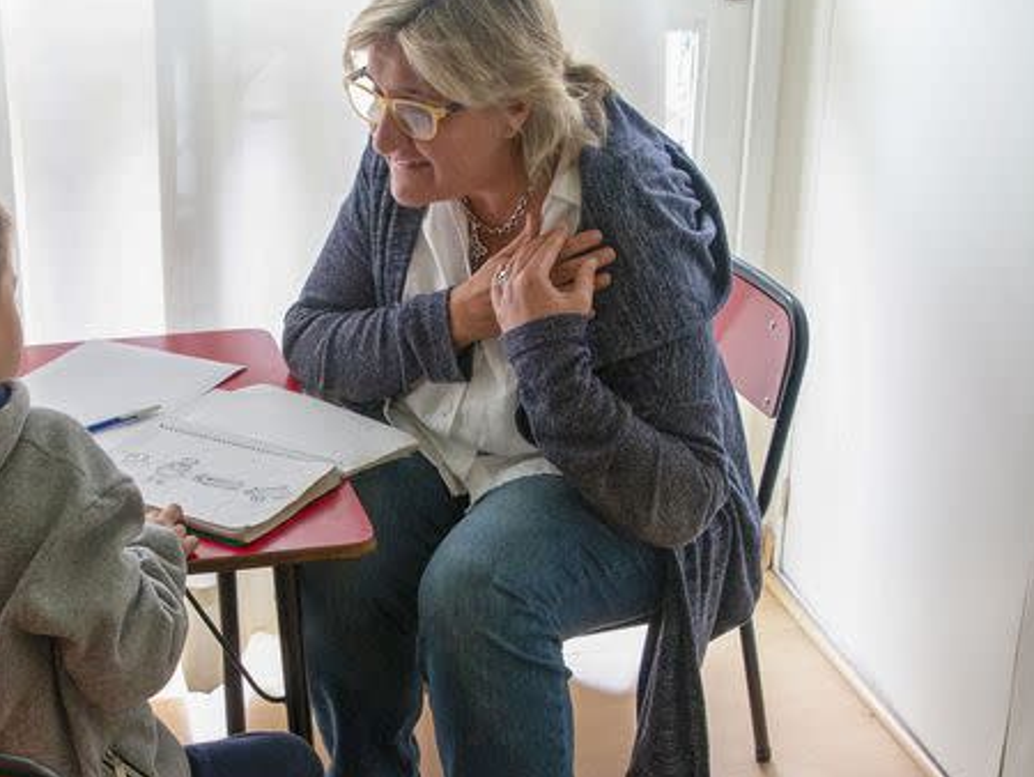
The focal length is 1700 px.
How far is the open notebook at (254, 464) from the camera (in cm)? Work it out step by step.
Opposite edges: (97, 436), (414, 448)
True size ≈ 32.4 cm
Size in the image = sqrt((414 - 97)^2 + (448 - 436)^2) = 317 px
Depth = focal length * true size / size in the image = 1700 * 32.4 / 317 = 173.8 cm
